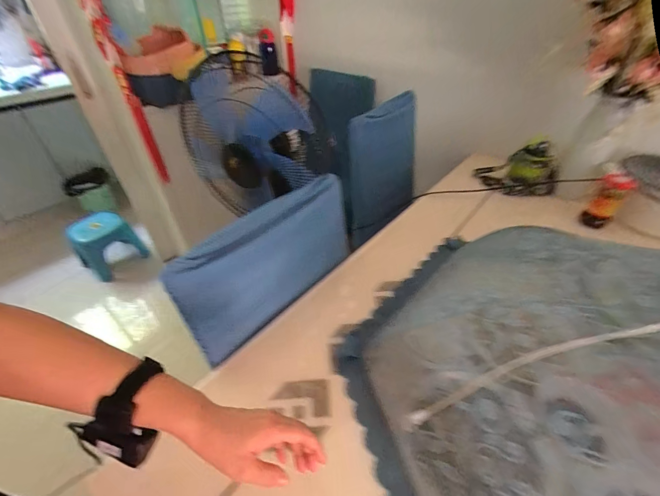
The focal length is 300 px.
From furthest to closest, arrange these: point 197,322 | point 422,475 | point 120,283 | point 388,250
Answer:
point 120,283 > point 388,250 > point 197,322 > point 422,475

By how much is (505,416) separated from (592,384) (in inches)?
3.63

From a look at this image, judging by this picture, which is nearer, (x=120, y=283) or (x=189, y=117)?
(x=189, y=117)

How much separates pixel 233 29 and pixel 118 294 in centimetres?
152.7

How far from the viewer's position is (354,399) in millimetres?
480

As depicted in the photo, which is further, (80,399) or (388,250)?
(388,250)

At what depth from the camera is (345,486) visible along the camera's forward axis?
1.350 ft

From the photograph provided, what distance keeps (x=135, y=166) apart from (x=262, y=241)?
1.25 meters

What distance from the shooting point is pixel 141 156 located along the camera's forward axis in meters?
1.33

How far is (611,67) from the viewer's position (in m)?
0.69

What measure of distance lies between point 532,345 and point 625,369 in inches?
3.10

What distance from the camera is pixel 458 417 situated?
1.204 ft

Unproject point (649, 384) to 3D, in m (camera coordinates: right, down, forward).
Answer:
(0.312, 0.133, 0.292)

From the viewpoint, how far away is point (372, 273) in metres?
0.69

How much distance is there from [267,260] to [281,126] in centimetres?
31.5

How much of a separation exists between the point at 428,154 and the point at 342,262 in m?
0.66

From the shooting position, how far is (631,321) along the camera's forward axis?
1.109ft

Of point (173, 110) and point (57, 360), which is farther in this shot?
point (173, 110)

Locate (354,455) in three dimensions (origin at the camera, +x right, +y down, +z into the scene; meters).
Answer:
(0.036, 0.298, 0.431)

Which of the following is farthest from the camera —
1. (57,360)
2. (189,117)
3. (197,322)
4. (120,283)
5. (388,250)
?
(120,283)

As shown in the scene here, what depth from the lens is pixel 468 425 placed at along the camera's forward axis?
357 millimetres

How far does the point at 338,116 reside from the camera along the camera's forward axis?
1.07 m

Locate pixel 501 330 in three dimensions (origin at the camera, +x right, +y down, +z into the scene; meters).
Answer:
(0.211, 0.102, 0.370)
